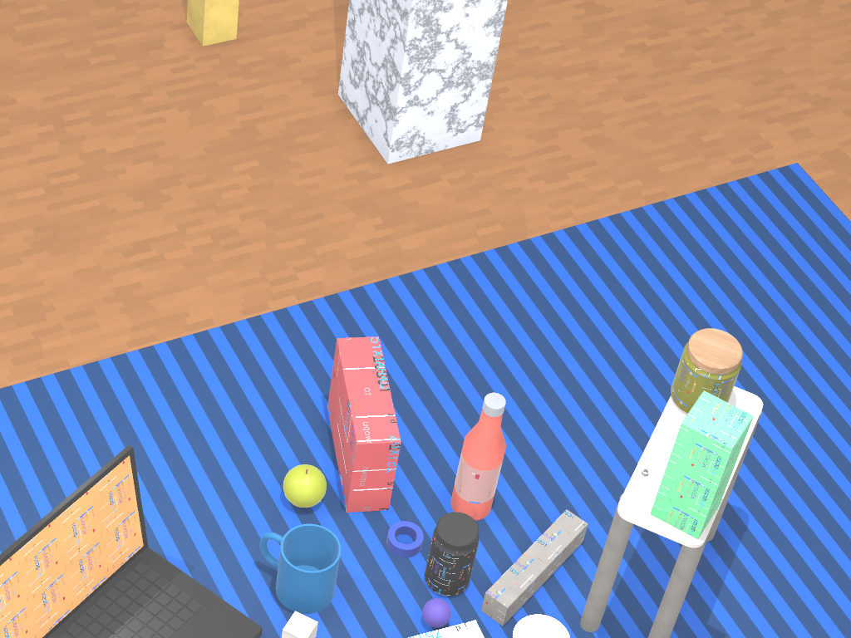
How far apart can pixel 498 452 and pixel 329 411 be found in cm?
31.6

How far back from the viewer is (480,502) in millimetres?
2751

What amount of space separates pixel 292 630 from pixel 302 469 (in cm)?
26.1

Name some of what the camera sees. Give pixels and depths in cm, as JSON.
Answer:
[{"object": "jar", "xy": [452, 553], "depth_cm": 260.8}]

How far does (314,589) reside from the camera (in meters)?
2.593

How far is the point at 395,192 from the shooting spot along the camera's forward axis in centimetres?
428.0

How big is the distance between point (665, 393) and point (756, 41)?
2061mm

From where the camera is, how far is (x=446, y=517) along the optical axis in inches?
103.41

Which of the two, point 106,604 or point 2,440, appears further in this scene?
point 2,440

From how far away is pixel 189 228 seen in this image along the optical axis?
162.03 inches

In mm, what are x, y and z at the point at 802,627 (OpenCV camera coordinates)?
(536, 439, 2724)

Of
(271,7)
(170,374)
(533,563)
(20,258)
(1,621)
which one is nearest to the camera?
(1,621)

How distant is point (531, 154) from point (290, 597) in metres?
2.015

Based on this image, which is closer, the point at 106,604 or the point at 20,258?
the point at 106,604

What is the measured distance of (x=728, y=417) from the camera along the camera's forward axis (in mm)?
2352

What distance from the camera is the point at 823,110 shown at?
467.9 cm

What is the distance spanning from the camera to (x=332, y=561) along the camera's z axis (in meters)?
2.645

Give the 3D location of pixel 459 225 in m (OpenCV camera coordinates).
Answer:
(0.074, -0.207, 4.231)
